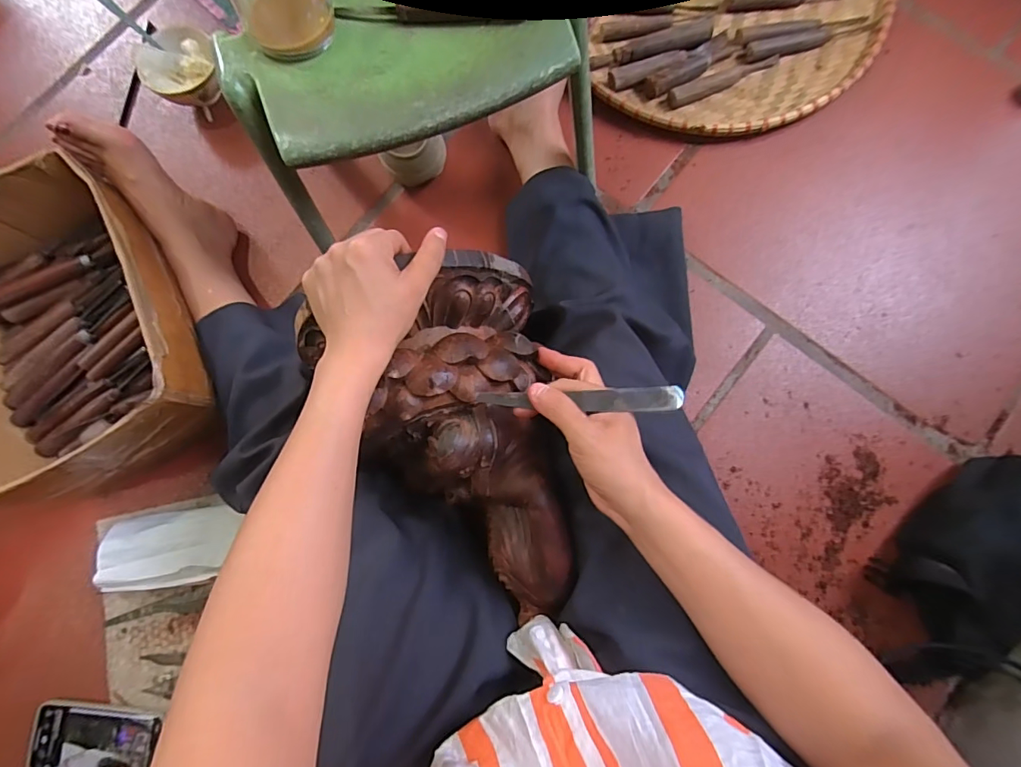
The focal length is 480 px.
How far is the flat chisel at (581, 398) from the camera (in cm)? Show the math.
Edges: (478, 402), (685, 397)
True span: about 15.6 cm
Apparent span = sqrt((685 - 478)^2 + (402 - 397)^2) = 207 px
Depth = focal length * true span / apparent span = 480 * 15.6 / 207 = 36.2 cm
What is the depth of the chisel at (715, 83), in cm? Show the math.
Edges: (666, 102), (778, 57)
True span: about 16.2 cm
Apparent span = sqrt((778 - 666)^2 + (102 - 57)^2) = 121 px
Depth = focal length * true span / apparent span = 480 * 16.2 / 121 = 64.3 cm
